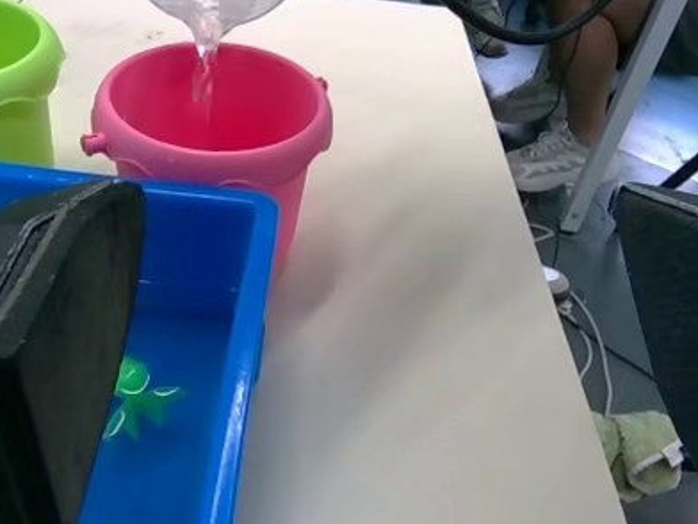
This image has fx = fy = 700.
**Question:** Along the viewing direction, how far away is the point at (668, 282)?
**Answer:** About 9 cm.

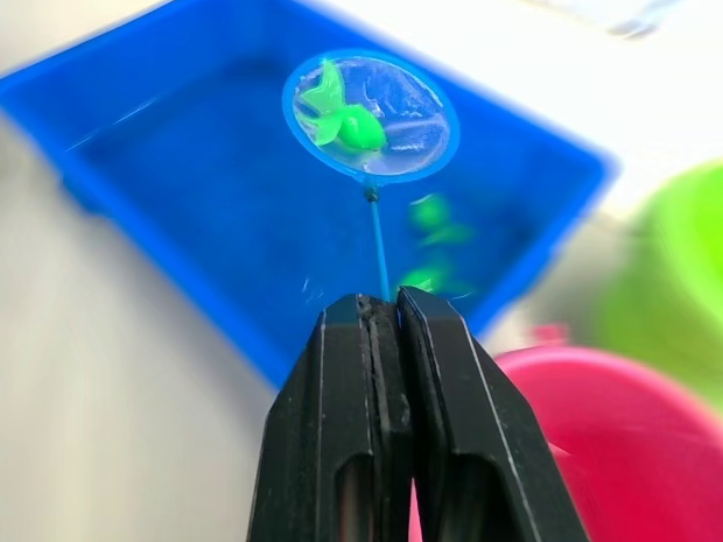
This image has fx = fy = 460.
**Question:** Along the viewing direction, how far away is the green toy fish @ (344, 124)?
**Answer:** About 19 cm.

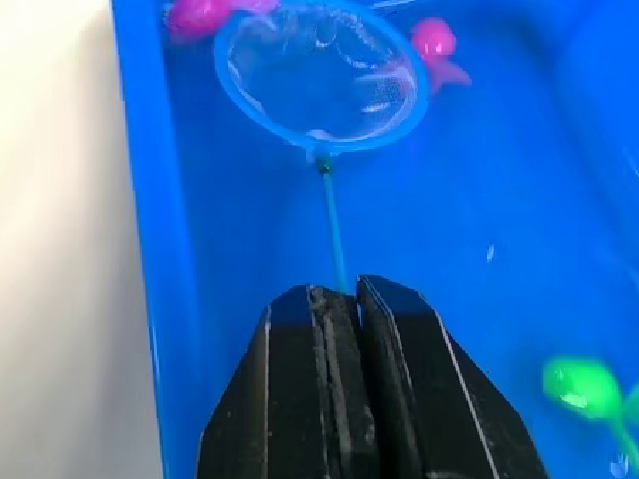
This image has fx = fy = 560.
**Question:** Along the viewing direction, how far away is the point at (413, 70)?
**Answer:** About 19 cm.

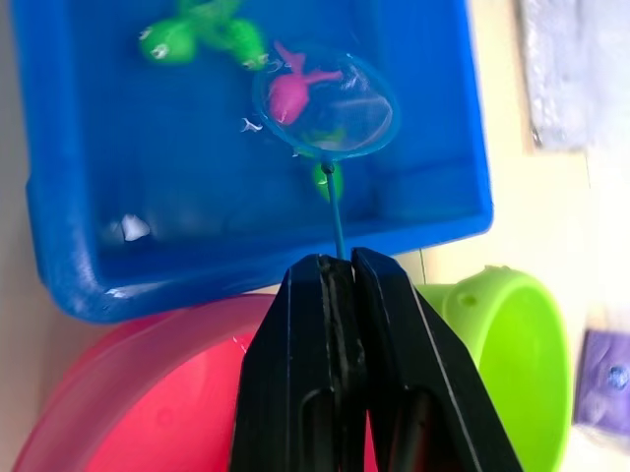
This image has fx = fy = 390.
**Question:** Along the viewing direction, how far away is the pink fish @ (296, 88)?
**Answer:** About 18 cm.

